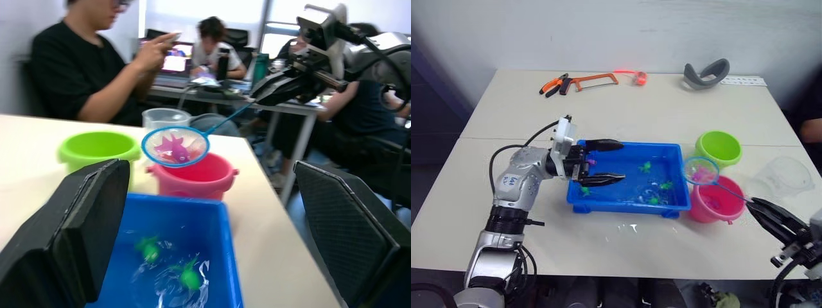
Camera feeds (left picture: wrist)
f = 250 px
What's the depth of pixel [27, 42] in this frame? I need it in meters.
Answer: Roughly 0.883 m from the viewpoint.
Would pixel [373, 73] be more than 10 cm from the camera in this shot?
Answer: Yep.
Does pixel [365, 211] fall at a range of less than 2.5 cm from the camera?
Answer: Nope.
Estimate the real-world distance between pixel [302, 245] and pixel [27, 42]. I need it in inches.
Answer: Straight line: 41.7 in.
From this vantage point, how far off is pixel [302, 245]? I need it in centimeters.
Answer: I'd say 37.2 cm.
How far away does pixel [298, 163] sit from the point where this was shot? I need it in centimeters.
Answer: Its depth is about 9.8 cm.
